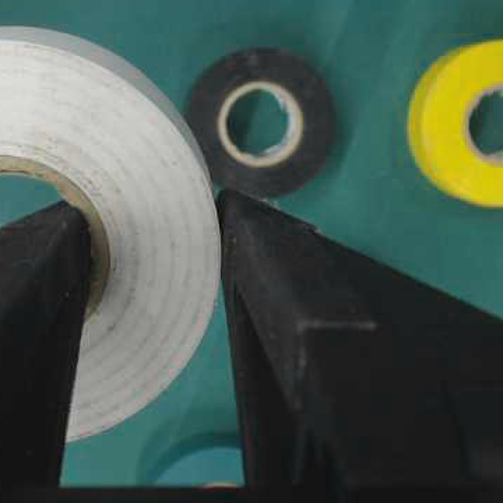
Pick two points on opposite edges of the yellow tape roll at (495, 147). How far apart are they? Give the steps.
Physical size ≈ 7.2 cm
Endpoints: (495, 41), (495, 206)
Size in pixels = 206 − 41 = 165 px
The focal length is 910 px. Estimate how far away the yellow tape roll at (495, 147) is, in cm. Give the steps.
Distance = focal length × physical size / size in pixels = 910 × 7.2 / 165 = 39.7 cm
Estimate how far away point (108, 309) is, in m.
0.149
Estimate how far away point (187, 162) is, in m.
0.141
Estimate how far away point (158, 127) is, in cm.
13.8
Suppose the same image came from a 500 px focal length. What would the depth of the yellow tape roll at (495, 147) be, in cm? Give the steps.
Distance = focal length × physical size / size in pixels = 500 × 7.2 / 165 = 21.8 cm
